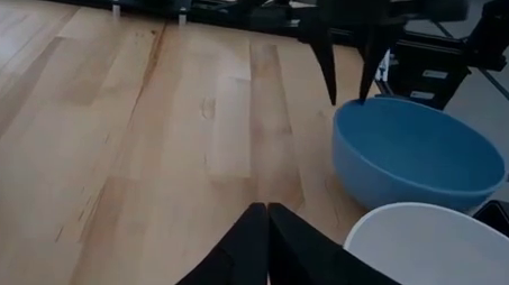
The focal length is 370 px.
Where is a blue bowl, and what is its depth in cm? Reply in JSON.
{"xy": [410, 156], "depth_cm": 38.3}
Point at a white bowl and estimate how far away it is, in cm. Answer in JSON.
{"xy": [438, 251], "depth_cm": 26.8}
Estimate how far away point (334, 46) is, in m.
0.65
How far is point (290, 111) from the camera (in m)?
0.47
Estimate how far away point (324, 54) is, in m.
0.37
